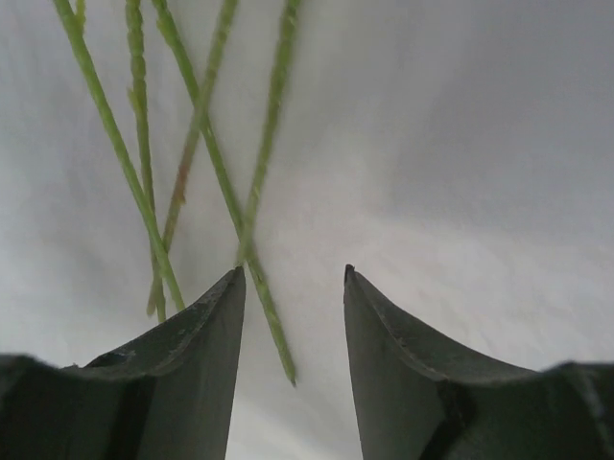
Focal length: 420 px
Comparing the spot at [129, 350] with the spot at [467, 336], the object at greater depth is the spot at [467, 336].
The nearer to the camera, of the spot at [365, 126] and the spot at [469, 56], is the spot at [469, 56].
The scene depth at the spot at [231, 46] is 15.8 centimeters.
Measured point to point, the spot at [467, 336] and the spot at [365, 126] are 9.4 centimeters apart.
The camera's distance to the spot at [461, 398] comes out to 4.5 centimeters.
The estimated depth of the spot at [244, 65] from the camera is 15.9 centimeters.
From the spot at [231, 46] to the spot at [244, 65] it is 0.9 centimeters.
